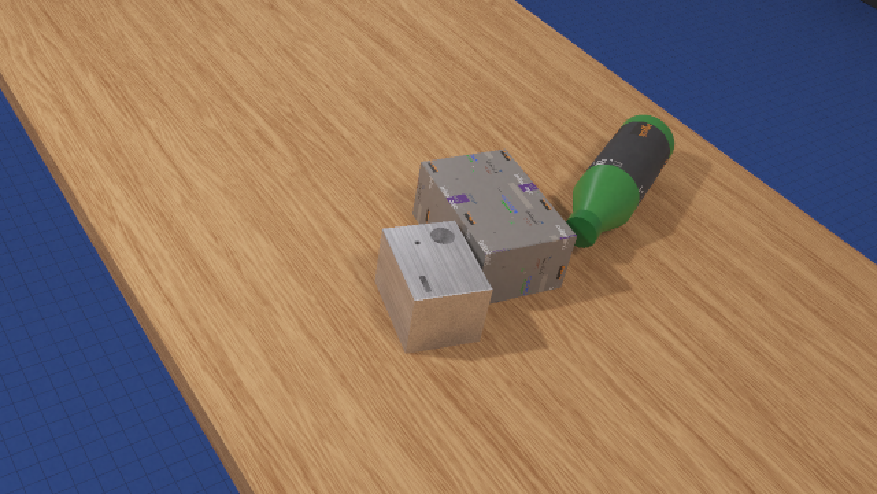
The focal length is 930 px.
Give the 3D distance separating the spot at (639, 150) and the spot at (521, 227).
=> 18cm
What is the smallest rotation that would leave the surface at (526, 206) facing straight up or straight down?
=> 0 deg
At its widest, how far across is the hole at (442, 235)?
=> 2cm
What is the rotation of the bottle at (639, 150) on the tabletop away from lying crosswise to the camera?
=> 61 deg
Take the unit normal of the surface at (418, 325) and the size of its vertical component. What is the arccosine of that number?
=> 90 deg
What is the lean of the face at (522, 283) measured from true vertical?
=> 0 deg
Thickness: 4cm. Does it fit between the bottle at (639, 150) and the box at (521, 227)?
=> No
